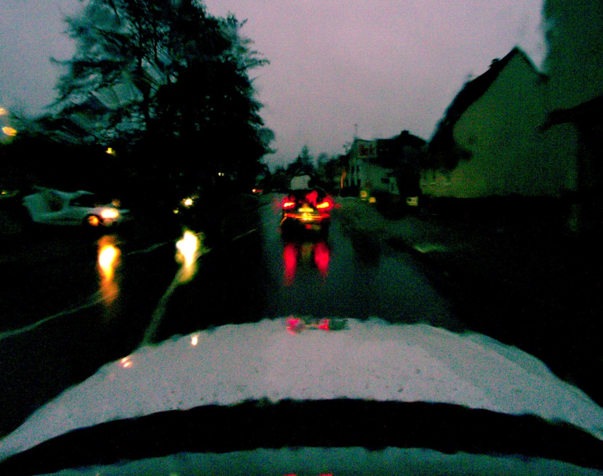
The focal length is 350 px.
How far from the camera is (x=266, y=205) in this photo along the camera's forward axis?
12636mm

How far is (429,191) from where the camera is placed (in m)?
23.9

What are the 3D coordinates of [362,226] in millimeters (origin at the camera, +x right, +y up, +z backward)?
(2514, 458, -14121)

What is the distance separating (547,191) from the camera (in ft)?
61.8

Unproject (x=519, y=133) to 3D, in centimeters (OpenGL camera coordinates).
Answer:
(1218, 570, -1819)

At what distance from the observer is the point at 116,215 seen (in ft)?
45.4

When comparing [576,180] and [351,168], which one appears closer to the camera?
[576,180]

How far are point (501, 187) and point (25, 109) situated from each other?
29.8 metres

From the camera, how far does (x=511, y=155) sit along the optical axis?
1827cm

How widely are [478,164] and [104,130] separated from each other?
21.7 m

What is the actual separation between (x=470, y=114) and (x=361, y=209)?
29.1 ft

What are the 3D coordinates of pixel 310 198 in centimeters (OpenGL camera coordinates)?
(37, 143, -1258)

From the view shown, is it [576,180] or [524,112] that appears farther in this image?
[524,112]

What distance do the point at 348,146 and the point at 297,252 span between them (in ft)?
85.8

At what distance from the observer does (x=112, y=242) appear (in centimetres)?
1379

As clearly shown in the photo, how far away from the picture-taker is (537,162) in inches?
732

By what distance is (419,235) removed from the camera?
32.8 ft

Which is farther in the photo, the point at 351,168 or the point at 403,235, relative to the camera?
the point at 351,168

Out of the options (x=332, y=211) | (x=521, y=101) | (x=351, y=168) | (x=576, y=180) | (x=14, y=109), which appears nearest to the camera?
(x=576, y=180)

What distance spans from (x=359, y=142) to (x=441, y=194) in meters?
16.0

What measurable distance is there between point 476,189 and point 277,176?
12.0 m

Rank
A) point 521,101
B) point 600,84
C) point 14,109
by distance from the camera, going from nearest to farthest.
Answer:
point 600,84 < point 521,101 < point 14,109

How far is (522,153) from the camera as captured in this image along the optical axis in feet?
60.3
